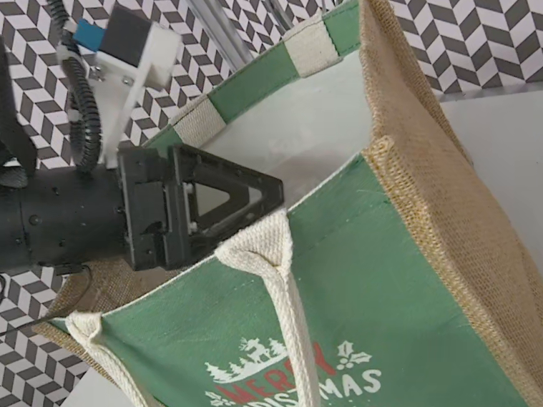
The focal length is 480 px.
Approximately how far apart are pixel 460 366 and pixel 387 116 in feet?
0.458

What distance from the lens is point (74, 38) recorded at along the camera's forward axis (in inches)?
10.15

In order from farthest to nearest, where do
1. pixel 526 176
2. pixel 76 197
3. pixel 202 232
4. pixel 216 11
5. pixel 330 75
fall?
pixel 216 11 > pixel 526 176 > pixel 330 75 > pixel 202 232 > pixel 76 197

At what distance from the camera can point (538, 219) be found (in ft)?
1.482

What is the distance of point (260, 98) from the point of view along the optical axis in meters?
0.405

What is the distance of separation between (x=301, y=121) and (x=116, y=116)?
0.572 feet

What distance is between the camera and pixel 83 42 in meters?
0.259

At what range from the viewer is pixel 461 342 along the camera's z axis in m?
0.261

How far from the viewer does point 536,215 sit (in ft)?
1.496

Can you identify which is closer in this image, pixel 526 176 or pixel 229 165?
pixel 229 165

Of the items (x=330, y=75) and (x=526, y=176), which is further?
(x=526, y=176)

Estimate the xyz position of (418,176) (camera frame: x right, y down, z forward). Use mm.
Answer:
(59, -10, 213)

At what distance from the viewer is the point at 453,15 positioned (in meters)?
0.590

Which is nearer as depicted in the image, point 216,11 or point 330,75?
point 330,75

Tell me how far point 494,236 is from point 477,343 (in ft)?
0.195

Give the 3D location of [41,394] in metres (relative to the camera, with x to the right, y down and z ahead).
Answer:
(-0.366, 0.286, 0.691)

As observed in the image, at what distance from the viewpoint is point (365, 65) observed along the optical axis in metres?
0.245

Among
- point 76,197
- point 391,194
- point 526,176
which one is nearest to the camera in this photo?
point 391,194

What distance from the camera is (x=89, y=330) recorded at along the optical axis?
0.242 m

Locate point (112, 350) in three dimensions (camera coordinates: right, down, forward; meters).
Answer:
(-0.089, 0.078, 0.252)

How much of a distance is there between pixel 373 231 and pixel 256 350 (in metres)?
0.090

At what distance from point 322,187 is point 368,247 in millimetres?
40

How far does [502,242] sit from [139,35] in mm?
233
